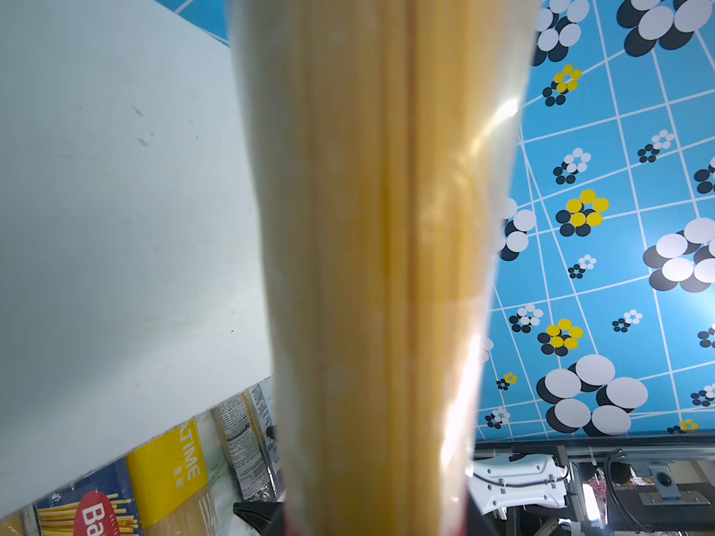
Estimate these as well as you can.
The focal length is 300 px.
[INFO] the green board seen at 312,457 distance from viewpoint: green board not visible
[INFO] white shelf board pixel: 68,208
